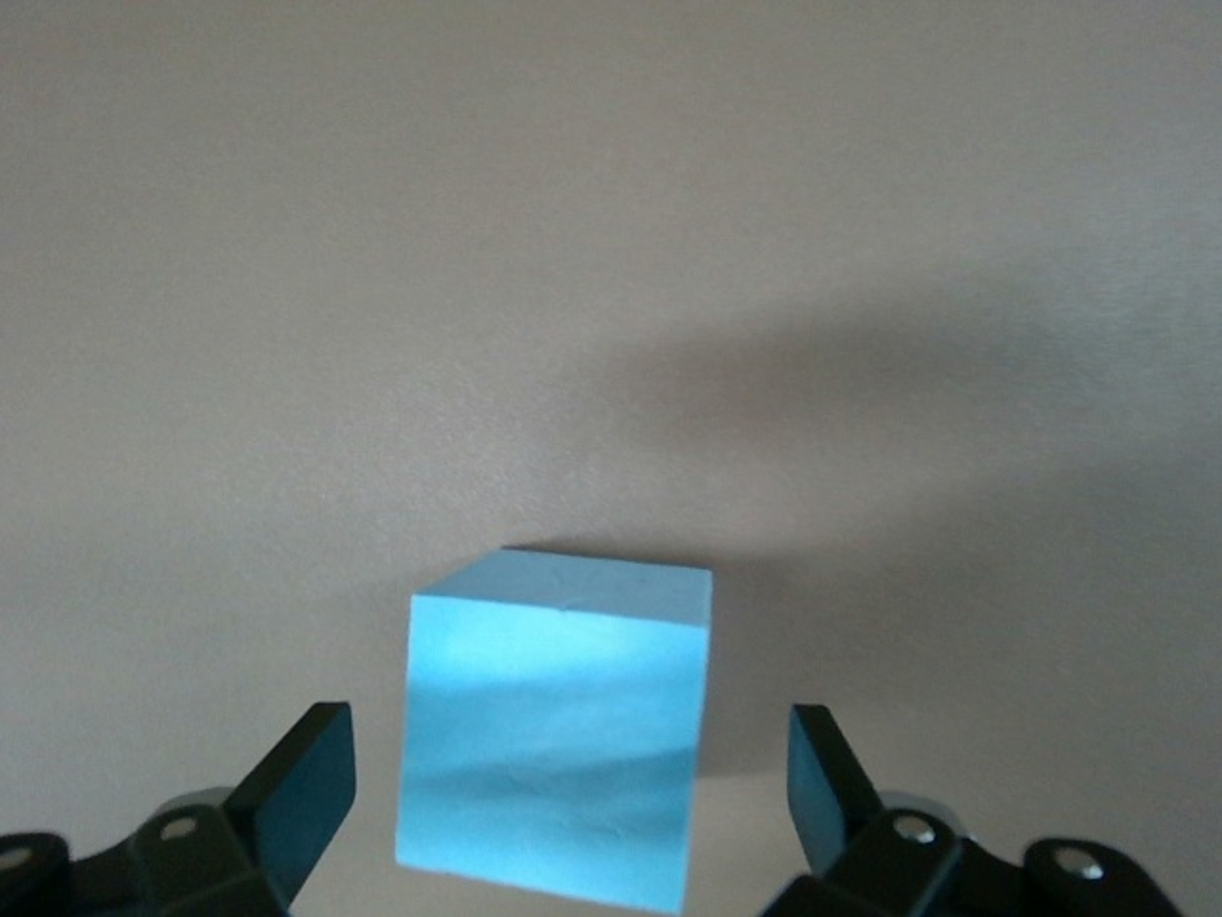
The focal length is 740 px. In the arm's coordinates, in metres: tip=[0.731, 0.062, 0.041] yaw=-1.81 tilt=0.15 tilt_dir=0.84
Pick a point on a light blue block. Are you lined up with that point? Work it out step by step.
Light blue block: at (558, 667)
Spot straight below the gripper: (570, 746)
Offset right in the picture ≈ 0.002 m
Offset up in the picture ≈ 0.022 m
Picture right, in the arm's axes = (cos(yaw), sin(yaw)) = (cos(-1.81), sin(-1.81)) = (-0.237, -0.972)
Picture up, in the arm's axes = (-sin(yaw), cos(yaw)) = (0.972, -0.237)
Move = offset right · picture right + offset up · picture up = 0.002 · (-0.237, -0.972) + 0.022 · (0.972, -0.237) = (0.021, -0.007) m
Goal = tip + move = (0.731, 0.062) + (0.021, -0.007) = (0.752, 0.055) m
Distance to move = √(0.021² + (-0.007)²) = 0.022 m
Lined up (within 0.02 m)? 0.022 ≥ 0.02, so no
